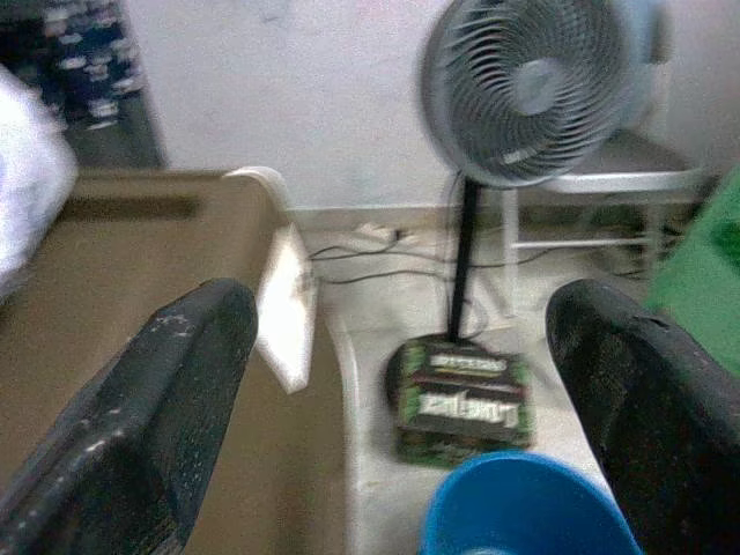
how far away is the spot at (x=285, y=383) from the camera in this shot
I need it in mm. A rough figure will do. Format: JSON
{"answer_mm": 247}
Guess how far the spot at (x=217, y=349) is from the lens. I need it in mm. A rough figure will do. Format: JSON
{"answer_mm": 79}
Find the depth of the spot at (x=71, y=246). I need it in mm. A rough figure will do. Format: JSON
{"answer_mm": 266}
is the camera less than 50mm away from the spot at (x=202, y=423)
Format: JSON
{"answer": false}
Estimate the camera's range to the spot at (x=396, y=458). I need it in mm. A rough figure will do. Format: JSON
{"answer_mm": 918}
